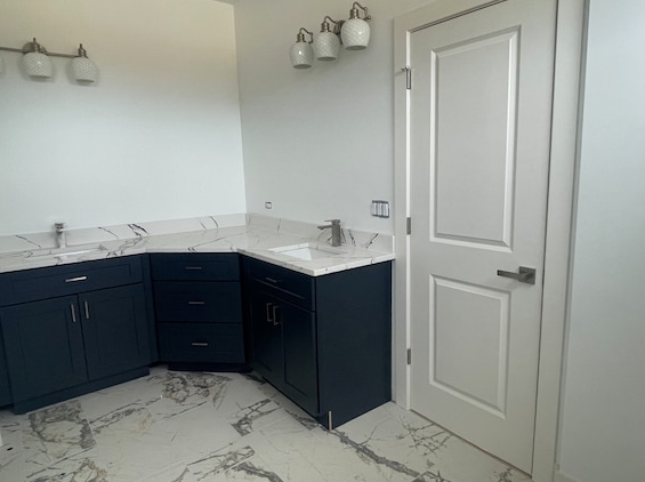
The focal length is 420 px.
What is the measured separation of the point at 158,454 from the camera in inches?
82.9

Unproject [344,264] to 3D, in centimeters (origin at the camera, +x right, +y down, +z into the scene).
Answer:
(11, 12, 213)

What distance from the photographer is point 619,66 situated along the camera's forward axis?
133 cm

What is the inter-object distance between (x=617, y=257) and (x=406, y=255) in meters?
0.99

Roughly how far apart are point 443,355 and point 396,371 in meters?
0.37

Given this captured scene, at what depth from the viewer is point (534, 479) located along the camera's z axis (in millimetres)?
1790

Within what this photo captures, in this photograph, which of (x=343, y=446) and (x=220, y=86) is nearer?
(x=343, y=446)

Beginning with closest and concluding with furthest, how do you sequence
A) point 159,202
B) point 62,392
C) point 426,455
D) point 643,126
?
point 643,126 → point 426,455 → point 62,392 → point 159,202

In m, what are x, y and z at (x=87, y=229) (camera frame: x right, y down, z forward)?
(-1.67, -0.09, 3.04)

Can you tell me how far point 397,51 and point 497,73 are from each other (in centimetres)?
57

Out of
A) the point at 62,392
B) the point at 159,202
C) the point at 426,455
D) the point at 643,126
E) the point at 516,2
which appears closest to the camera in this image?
the point at 643,126

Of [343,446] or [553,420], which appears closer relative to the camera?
[553,420]

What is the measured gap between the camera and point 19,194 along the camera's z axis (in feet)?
9.17

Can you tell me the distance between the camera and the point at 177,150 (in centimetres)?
337

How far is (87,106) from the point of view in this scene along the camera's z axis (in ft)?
9.73

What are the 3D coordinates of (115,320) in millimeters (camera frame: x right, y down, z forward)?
(-1328, 510, 2755)

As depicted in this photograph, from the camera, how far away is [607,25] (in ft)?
4.39

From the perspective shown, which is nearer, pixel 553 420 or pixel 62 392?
pixel 553 420

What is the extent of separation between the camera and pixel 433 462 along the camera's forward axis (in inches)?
76.7

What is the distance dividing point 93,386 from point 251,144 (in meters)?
2.09

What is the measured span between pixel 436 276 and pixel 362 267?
38 cm

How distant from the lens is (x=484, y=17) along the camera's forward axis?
1.70 meters

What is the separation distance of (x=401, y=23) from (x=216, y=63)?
1.94 metres
